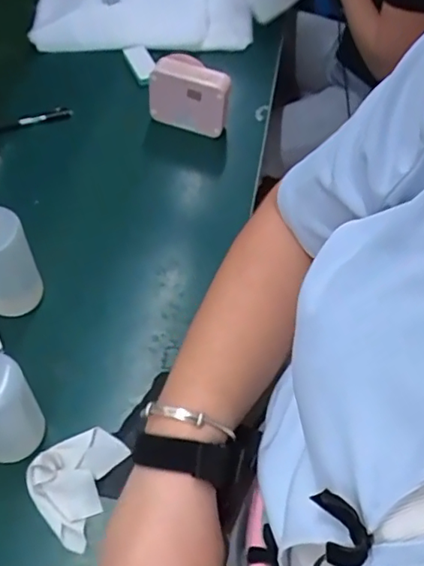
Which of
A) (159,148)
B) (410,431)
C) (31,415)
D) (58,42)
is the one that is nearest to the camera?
(410,431)

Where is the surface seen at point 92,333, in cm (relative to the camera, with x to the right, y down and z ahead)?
(-15.6, 6.6, 73.9)

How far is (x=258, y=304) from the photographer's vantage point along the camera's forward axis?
0.395 meters

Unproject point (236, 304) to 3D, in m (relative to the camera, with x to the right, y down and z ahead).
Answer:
(0.017, 0.015, 0.398)

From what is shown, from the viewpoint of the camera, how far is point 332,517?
0.907 feet

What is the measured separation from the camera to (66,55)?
1032 millimetres

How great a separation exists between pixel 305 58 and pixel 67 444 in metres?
0.926

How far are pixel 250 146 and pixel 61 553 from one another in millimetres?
678

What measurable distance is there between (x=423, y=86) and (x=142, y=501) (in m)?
0.285

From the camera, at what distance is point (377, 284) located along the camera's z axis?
28.0cm

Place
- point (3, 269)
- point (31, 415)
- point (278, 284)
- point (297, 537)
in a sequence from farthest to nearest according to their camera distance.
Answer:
point (3, 269)
point (31, 415)
point (278, 284)
point (297, 537)

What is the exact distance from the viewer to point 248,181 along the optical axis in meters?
1.017

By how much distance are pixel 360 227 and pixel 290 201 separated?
102mm

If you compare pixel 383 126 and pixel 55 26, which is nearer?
pixel 383 126

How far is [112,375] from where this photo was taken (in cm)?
70.8

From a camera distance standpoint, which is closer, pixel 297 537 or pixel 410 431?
pixel 410 431

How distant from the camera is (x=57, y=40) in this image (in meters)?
1.002

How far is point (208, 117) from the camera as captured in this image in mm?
885

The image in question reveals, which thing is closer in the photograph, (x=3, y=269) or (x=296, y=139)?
(x=3, y=269)

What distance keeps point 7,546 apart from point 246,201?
26.82 inches

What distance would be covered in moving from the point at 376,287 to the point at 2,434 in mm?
434

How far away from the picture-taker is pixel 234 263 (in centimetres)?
42.5

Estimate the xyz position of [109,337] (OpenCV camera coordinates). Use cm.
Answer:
(-13.4, 7.1, 74.0)
